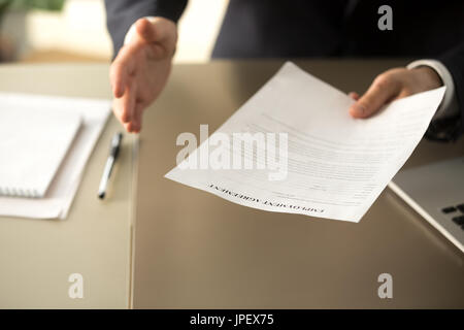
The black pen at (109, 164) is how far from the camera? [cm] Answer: ~90.4cm
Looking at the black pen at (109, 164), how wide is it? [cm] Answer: ~0.9cm
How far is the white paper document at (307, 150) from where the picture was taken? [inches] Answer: ~32.2in
